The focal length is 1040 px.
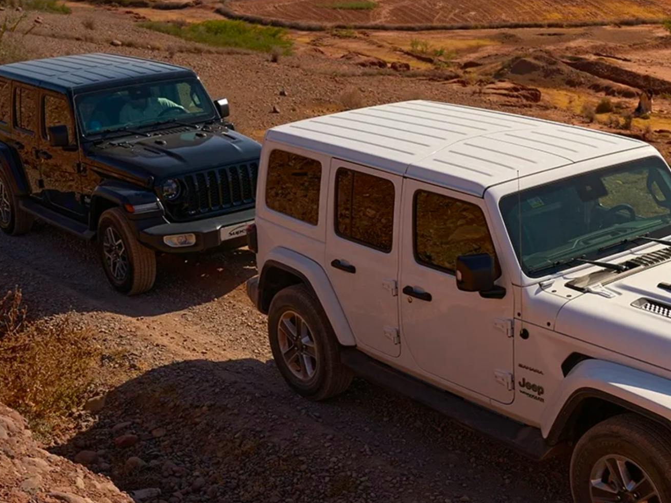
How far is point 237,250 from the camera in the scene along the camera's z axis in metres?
11.7

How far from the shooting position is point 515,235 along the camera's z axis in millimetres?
6049

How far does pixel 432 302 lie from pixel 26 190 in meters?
7.06

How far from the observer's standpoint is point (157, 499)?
21.9 feet

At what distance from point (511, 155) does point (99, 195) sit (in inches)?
206

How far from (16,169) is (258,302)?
17.1ft

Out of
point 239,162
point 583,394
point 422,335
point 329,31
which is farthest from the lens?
point 329,31

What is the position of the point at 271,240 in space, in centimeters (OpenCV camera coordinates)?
(-49, -8, 796)

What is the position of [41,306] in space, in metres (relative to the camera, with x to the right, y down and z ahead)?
(-2.85, 0.53, 10.13)

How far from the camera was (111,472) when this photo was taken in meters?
7.13

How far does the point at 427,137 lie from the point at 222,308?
3711mm

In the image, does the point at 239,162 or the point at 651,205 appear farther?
the point at 239,162

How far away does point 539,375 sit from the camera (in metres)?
5.86

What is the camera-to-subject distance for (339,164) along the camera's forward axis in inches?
281

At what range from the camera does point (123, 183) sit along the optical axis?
10399 mm

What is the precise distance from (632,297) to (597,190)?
94 cm

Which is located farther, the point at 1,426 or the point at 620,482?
the point at 1,426

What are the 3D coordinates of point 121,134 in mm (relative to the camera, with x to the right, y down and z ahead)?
(-2256, -1241, 11011)

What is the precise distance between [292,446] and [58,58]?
7.25 metres

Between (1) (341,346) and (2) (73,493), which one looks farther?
(1) (341,346)

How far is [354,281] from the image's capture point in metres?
7.12

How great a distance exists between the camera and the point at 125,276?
1046cm

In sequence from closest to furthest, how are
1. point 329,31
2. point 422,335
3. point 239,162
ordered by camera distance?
point 422,335 < point 239,162 < point 329,31
